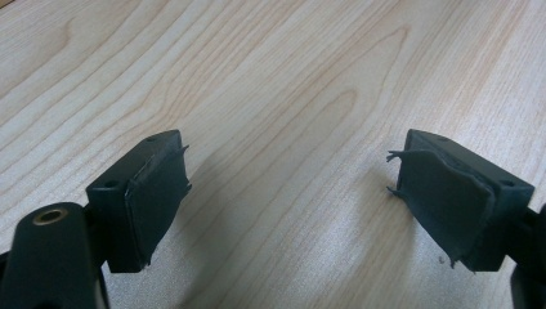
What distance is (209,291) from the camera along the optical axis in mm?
89

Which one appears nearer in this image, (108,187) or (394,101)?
(108,187)

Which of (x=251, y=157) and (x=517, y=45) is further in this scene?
(x=517, y=45)

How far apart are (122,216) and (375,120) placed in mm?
96

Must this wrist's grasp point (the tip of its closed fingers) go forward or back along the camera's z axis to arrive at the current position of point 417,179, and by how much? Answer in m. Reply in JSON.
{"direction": "back", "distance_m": 0.027}

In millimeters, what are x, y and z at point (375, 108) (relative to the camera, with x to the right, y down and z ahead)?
(43, -19, 117)

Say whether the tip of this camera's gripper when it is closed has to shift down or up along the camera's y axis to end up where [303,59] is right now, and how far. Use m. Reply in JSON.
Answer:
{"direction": "up", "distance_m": 0.045}

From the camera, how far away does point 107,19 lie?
0.445 ft

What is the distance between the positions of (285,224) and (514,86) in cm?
11.8

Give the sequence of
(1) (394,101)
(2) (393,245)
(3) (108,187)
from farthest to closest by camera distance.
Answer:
(1) (394,101) > (2) (393,245) > (3) (108,187)

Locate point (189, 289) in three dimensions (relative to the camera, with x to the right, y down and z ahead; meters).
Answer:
(-0.027, 0.043, 0.089)

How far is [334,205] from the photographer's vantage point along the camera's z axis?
0.328 feet

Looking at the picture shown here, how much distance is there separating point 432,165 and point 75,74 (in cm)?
14.5

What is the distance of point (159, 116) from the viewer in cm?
11.4

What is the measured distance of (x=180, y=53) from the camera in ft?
0.42

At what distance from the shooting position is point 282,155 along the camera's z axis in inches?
4.24

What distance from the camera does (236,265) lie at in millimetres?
92

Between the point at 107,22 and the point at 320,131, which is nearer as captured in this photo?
the point at 320,131

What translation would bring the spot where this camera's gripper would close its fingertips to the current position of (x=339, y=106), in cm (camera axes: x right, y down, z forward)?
(1.8, -2.2, 0.5)

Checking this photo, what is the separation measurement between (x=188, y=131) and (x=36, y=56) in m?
0.08

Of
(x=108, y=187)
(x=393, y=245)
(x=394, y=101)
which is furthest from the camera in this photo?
(x=394, y=101)

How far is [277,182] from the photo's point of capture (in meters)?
0.10

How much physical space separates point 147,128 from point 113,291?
0.06 metres

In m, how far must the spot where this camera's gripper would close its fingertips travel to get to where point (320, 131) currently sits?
0.01

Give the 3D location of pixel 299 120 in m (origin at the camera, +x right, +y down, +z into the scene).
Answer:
(0.011, -0.014, 0.114)

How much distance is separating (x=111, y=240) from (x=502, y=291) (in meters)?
0.12

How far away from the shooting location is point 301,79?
12.2 centimetres
